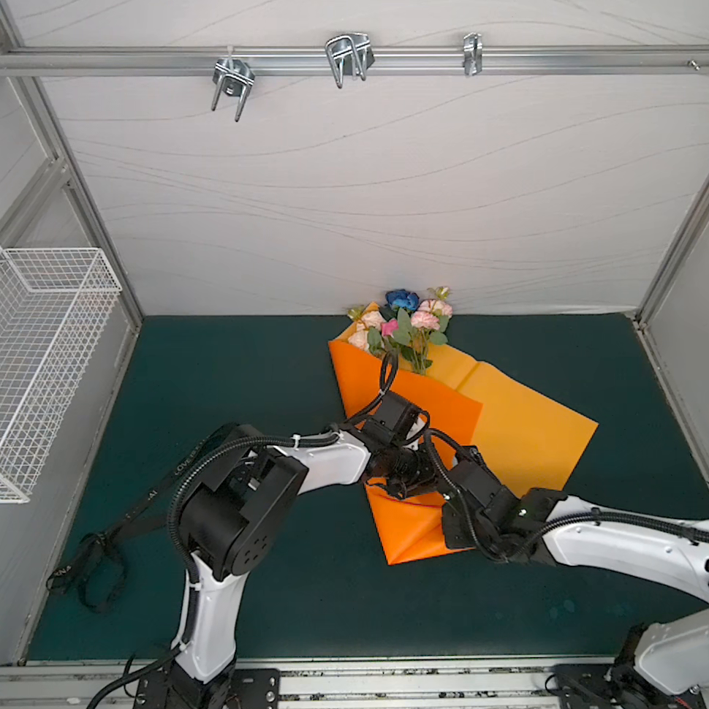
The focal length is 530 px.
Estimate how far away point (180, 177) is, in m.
0.998
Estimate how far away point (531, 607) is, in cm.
83.1
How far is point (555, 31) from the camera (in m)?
0.797
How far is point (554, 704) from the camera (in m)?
0.752
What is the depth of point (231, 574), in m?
0.520
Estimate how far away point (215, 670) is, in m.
0.638
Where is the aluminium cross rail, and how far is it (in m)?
(17, 60), 0.802 m
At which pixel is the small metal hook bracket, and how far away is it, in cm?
(472, 61), 79.8 cm
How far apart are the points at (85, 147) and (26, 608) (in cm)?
79.1
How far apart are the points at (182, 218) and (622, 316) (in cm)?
100.9
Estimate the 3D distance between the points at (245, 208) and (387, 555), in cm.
69.9
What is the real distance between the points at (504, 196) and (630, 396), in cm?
48.7
